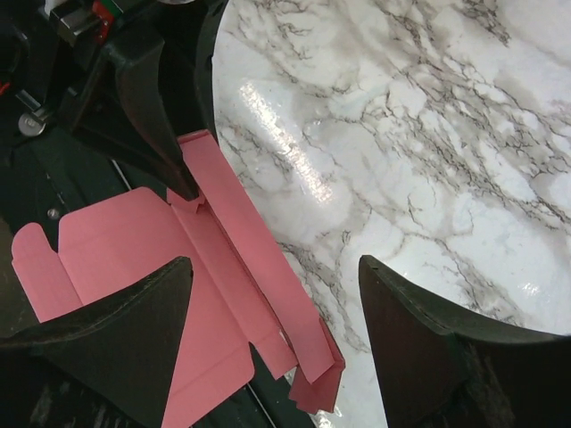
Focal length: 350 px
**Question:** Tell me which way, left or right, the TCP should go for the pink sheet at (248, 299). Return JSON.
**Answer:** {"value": "left"}

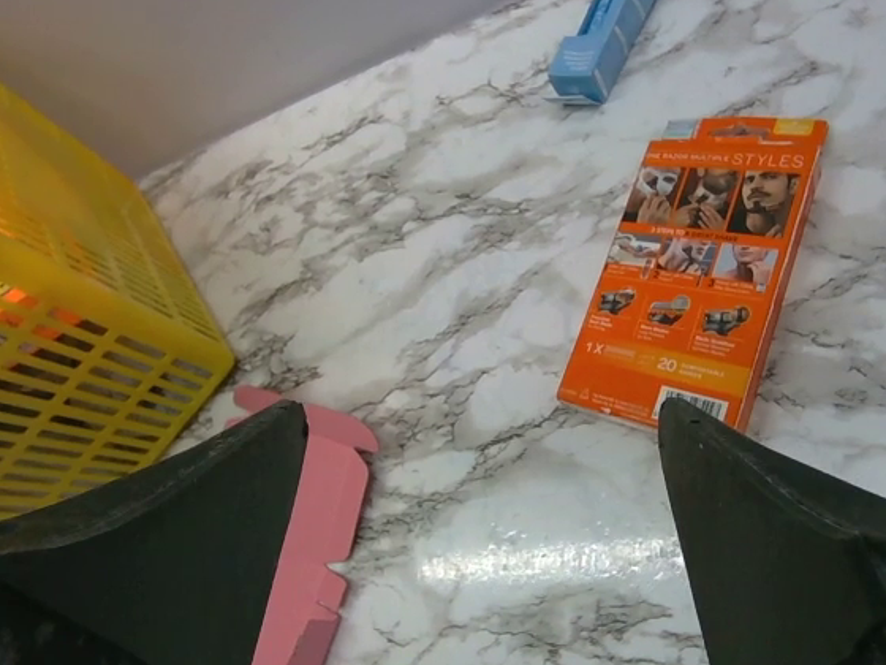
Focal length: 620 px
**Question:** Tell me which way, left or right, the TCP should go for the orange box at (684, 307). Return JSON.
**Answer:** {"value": "right"}

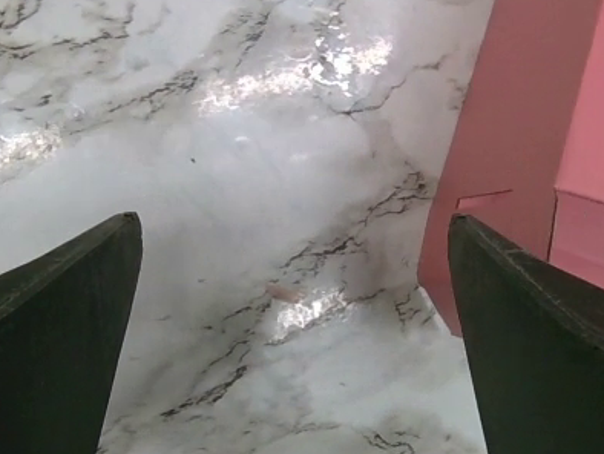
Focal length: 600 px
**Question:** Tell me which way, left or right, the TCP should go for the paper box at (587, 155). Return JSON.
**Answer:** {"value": "right"}

